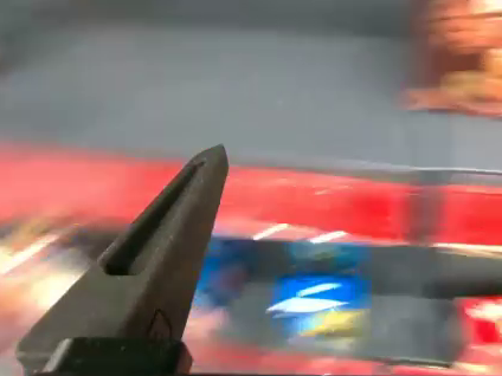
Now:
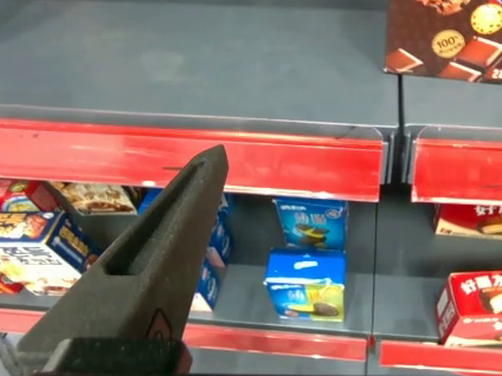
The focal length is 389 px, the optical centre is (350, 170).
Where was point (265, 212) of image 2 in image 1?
hidden
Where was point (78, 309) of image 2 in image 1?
on the gripper
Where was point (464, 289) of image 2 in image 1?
[476, 315]
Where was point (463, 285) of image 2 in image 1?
[475, 311]
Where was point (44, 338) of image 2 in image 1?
on the gripper
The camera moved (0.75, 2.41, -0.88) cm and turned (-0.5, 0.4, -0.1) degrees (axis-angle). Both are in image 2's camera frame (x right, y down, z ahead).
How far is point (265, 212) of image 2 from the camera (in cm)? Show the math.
In image 1: hidden, so can't triangulate
Depth by eye ≈ 67.2 cm
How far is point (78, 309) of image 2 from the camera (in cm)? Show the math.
In image 1: it moves with the camera, so can't triangulate
Depth by eye ≈ 7.0 cm
